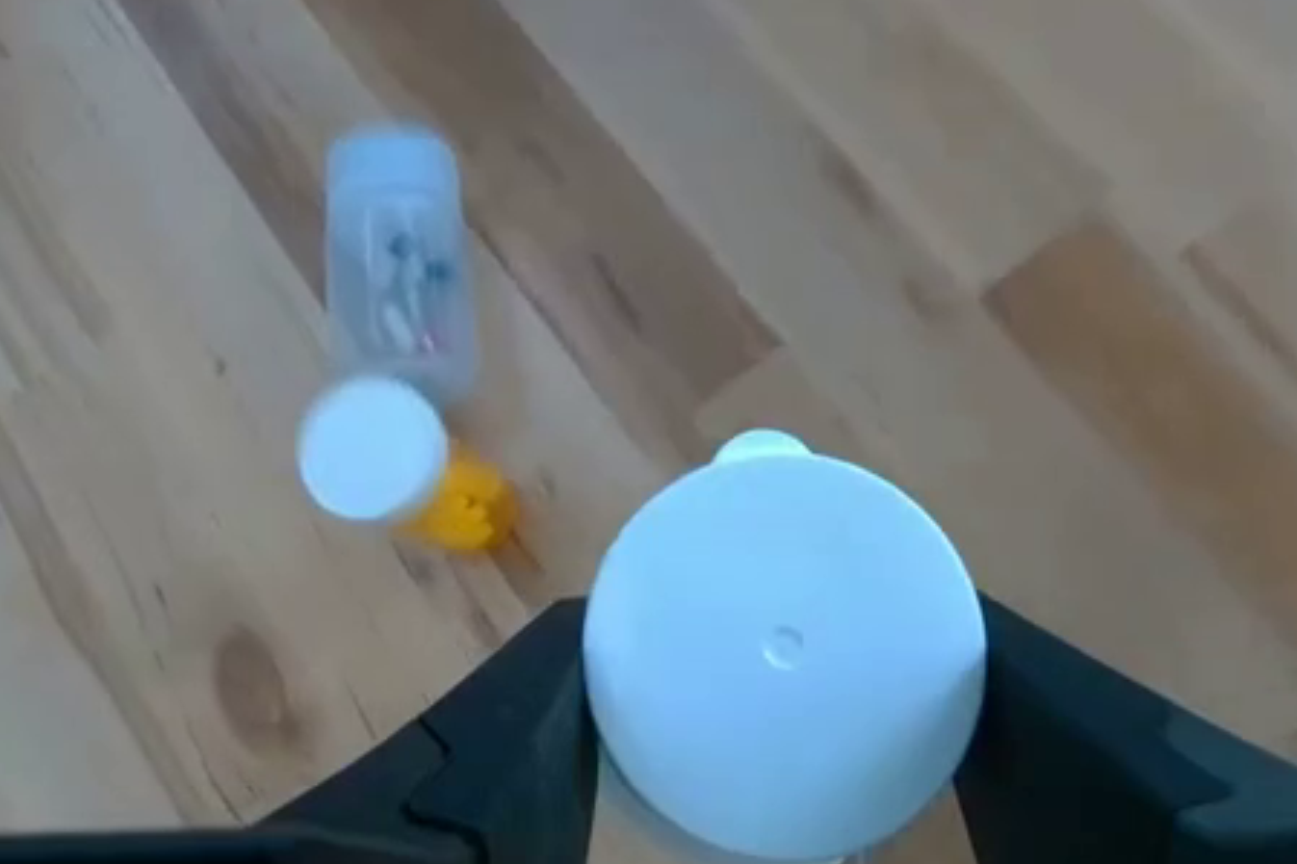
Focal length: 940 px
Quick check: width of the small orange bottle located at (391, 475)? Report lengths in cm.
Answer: 2.3
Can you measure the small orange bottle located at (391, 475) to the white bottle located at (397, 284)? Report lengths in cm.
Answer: 7.1
